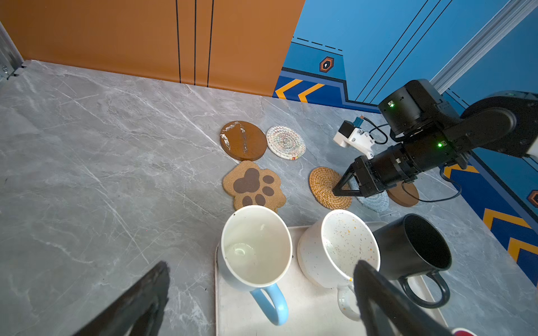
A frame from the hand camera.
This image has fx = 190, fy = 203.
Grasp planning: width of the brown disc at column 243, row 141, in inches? Roughly 4.2 inches
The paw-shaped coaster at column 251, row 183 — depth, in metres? Roughly 0.374 metres
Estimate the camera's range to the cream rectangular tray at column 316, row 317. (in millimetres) Roughly 281 millimetres
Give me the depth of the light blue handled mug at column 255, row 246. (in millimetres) Roughly 297 millimetres
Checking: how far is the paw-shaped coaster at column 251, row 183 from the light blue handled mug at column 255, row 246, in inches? Roughly 4.5 inches
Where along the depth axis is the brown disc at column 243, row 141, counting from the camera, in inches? Roughly 16.8 inches
